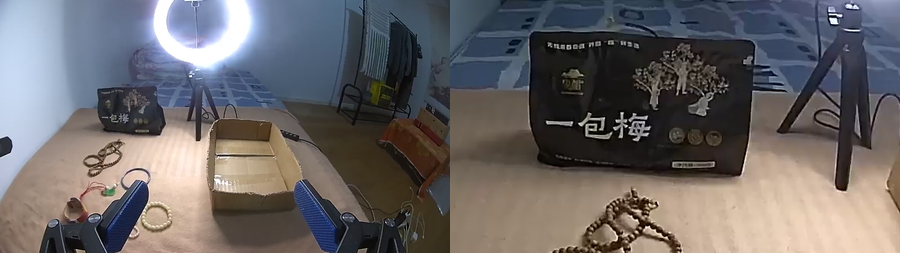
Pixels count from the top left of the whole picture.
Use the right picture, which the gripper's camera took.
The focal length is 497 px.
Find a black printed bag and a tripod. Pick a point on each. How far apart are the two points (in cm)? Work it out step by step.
Black printed bag: pixel (640, 103), depth ≈ 51.7 cm
Tripod: pixel (852, 66), depth ≈ 50.5 cm
Difference in the image plane ≈ 24.0 cm
Depth difference = 51.7 - 50.5 = 1.2 cm
Total distance = sqrt(difference in the image plane^2 + depth difference^2) = sqrt(24.0^2 + 1.2^2) = 24.0 cm
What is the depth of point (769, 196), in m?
0.508
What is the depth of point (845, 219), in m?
0.477
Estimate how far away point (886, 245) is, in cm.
44.0
